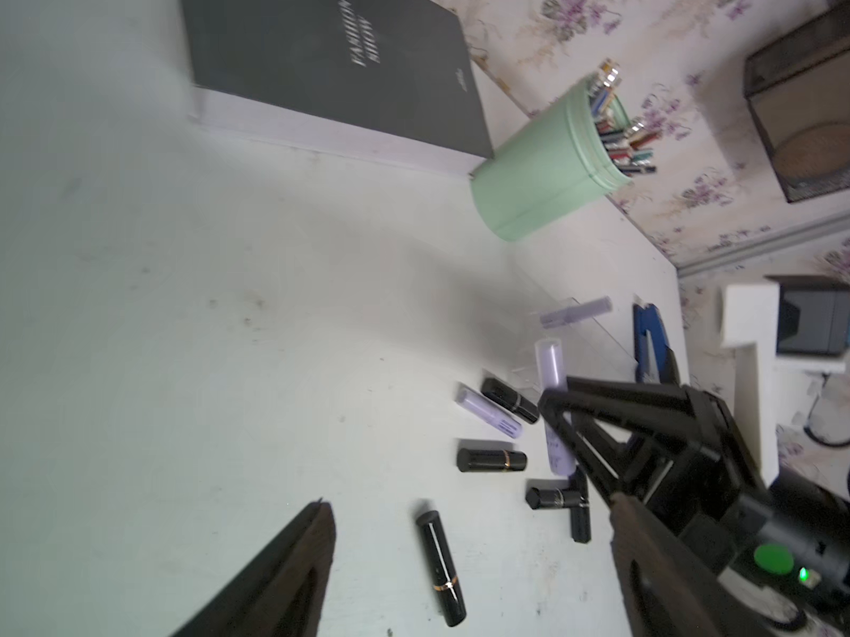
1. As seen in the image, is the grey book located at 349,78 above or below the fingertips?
Above.
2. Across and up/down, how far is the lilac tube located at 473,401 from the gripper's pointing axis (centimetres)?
Left: 0.2 cm, then down: 13.8 cm.
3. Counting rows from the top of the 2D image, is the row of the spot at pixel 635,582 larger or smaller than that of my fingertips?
Larger.
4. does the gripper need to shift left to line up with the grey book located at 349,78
Yes.
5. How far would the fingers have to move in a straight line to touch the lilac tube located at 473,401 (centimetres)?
25.0 cm.
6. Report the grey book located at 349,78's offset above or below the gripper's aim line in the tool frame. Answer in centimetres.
Up: 11.8 cm.
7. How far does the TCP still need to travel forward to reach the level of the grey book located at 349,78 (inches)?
11.1 in.
